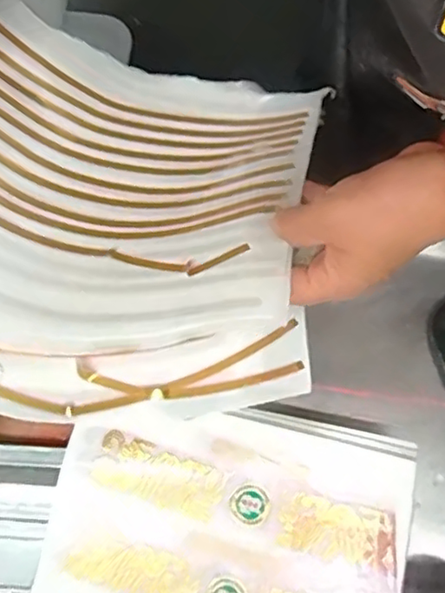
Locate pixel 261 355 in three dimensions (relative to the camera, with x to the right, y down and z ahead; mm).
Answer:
(23, 33, 371)

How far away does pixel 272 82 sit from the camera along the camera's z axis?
3.787ft

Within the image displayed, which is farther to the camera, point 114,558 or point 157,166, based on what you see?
point 157,166

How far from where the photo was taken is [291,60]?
1134mm

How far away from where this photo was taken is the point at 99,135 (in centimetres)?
41.7

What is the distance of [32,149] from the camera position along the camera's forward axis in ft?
1.33

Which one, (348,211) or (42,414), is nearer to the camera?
(348,211)

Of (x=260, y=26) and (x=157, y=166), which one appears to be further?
(x=260, y=26)

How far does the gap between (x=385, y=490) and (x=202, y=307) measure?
0.454ft

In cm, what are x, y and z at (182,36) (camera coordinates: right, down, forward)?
(-7.8, -50.9, 113.6)

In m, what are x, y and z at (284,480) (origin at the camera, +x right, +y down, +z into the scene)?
(0.034, 0.098, 0.355)

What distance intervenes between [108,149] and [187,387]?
17.2cm

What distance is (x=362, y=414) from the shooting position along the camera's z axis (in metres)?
0.40

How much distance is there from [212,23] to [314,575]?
3.384ft

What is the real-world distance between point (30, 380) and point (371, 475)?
0.20m

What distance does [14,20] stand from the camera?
0.41 m

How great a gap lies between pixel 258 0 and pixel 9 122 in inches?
34.16

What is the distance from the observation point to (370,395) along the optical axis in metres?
0.40

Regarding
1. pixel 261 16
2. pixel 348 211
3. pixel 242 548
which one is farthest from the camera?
pixel 261 16

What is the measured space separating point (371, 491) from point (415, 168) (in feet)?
0.58

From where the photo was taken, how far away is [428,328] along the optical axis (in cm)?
40.5

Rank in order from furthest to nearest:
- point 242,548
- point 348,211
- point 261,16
point 261,16 > point 242,548 > point 348,211

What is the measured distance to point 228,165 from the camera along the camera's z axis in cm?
40.3
